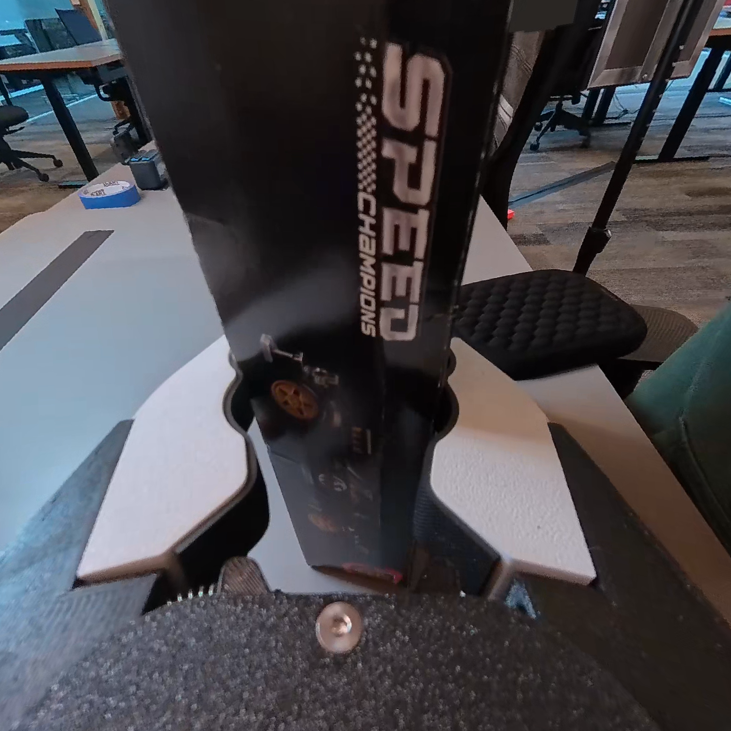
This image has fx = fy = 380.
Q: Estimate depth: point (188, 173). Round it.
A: 0.07 metres
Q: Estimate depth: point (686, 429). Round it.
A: 0.27 metres
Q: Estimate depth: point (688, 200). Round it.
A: 2.34 metres
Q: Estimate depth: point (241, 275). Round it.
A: 0.08 metres
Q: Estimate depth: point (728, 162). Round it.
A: 2.79 metres
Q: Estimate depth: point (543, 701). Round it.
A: 0.04 metres
